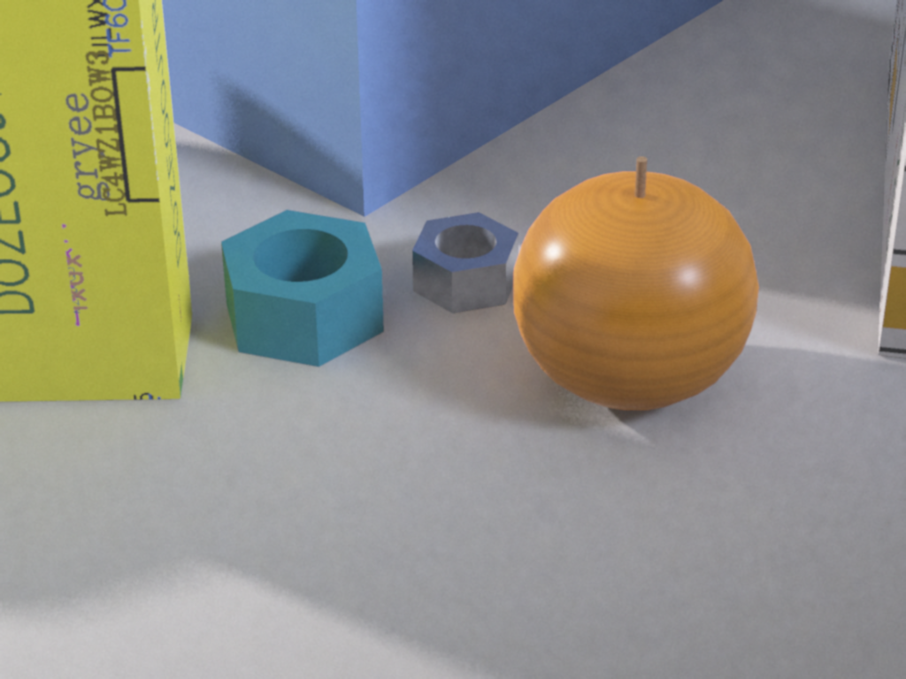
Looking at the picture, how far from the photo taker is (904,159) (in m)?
0.519

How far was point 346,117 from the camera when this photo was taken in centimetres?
59.1

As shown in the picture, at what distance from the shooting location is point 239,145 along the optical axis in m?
0.631

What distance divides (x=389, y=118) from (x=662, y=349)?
0.133 m

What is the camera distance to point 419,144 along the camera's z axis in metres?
0.613

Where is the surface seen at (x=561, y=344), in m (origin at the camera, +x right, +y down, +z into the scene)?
(0.026, 0.001, 0.509)

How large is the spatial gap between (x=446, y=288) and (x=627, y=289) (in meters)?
0.079

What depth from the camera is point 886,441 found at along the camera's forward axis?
1.719ft

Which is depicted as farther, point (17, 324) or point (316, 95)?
point (316, 95)

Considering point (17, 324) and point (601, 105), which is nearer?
point (17, 324)

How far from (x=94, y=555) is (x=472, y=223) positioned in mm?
147

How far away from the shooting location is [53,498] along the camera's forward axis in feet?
1.671

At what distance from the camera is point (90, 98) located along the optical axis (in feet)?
1.596

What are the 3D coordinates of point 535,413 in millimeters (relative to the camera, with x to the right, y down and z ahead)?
(21, 18, 534)

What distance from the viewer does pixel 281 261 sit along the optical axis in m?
0.569

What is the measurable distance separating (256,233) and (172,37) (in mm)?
95

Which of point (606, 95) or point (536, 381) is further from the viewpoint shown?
point (606, 95)
